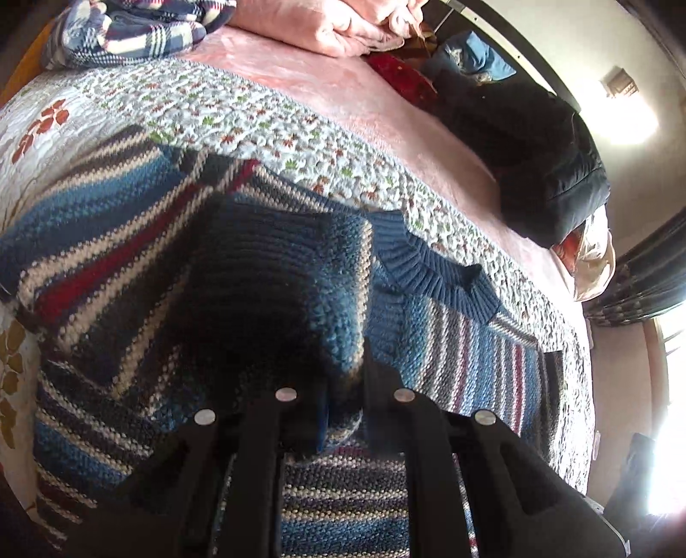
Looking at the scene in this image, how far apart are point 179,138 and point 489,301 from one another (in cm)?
36.0

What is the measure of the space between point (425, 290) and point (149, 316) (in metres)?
0.209

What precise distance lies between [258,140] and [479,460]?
0.269 m

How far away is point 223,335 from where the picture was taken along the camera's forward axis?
11.4 centimetres

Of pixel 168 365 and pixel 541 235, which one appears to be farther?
pixel 541 235

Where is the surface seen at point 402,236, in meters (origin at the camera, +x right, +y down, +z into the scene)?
(0.054, -0.043, 0.241)

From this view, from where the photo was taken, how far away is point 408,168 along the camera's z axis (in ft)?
1.116

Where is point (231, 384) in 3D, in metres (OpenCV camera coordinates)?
(-0.057, 0.051, 0.118)

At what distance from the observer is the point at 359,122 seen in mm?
330

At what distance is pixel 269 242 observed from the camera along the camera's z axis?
122 millimetres

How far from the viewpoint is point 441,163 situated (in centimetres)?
40.8

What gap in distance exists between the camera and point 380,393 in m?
0.079

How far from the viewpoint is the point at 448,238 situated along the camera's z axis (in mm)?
307

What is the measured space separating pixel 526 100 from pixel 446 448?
777mm

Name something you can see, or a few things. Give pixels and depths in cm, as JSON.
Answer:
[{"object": "black jacket", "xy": [545, 159], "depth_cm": 33.5}]

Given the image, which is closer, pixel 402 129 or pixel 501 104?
pixel 402 129

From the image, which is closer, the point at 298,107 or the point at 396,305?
the point at 396,305

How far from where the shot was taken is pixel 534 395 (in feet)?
0.788
